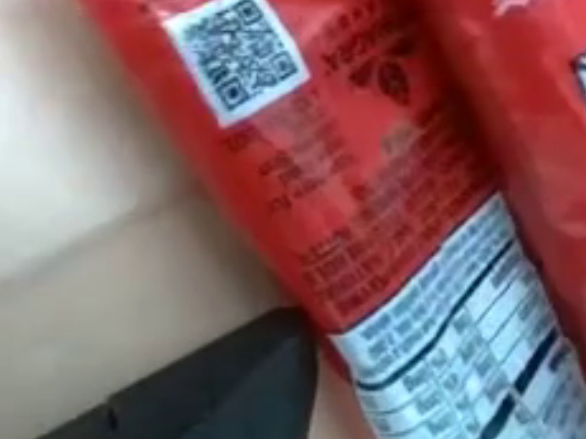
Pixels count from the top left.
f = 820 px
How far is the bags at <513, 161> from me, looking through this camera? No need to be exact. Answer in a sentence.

Measured from the camera, the bags at <513, 161> is 98 mm away.

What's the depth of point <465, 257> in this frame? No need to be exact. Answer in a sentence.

The camera is separated from point <465, 257> by 101 mm.

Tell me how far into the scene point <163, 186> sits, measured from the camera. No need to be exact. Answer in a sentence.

Point <163, 186> is at a depth of 116 mm.

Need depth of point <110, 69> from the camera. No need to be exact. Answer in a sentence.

The z-distance from the camera to point <110, 69> is 111 mm.

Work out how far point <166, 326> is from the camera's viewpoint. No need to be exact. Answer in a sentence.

The depth of point <166, 326> is 115 mm.

